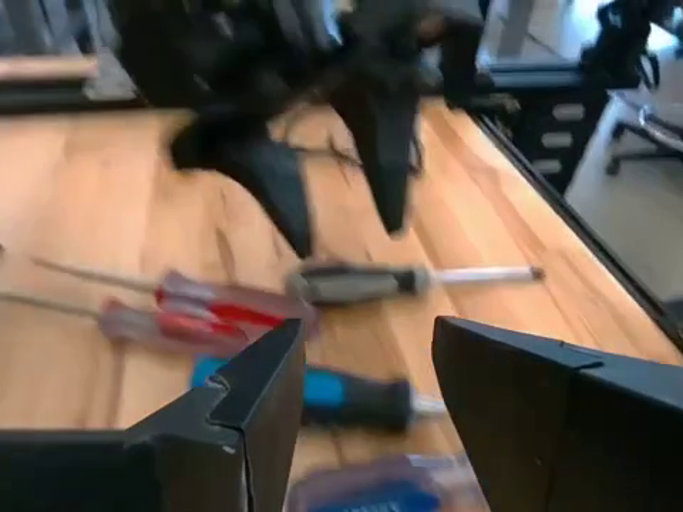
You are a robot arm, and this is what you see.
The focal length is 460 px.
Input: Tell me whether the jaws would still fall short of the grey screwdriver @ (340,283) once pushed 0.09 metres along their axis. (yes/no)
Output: yes
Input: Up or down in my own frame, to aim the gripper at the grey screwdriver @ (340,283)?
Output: down
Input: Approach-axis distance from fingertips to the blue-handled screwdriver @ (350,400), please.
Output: approximately 10.7 centimetres
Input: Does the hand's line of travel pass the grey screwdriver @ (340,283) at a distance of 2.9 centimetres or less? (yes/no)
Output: no
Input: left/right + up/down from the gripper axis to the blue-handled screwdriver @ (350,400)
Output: 0.2 centimetres left / 9.7 centimetres down
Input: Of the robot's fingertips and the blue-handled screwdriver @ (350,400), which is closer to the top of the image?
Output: the robot's fingertips
